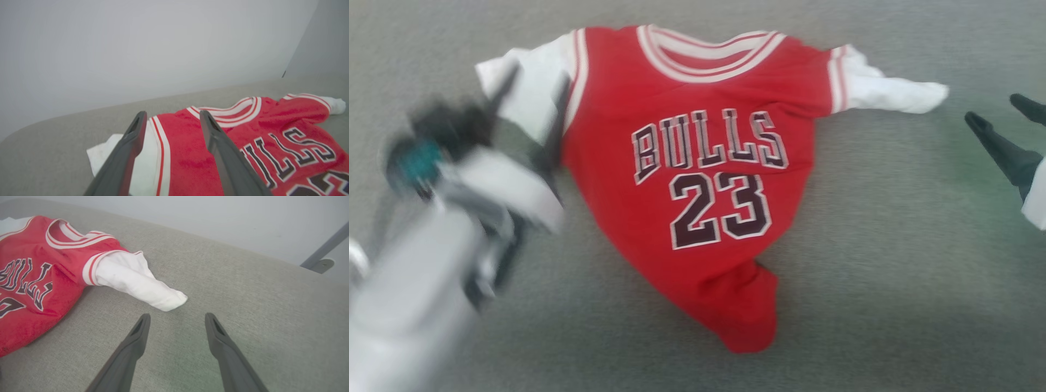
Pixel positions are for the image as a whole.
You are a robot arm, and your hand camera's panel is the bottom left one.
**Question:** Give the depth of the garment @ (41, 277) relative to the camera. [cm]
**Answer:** 18.4 cm

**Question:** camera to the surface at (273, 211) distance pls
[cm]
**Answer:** 30.2 cm

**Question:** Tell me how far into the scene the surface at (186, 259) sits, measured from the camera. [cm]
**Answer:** 24.2 cm

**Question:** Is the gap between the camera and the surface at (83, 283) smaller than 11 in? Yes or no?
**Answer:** yes

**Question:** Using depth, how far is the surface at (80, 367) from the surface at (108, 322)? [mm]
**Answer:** 62 mm

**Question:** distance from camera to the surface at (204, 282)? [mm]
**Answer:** 215 mm

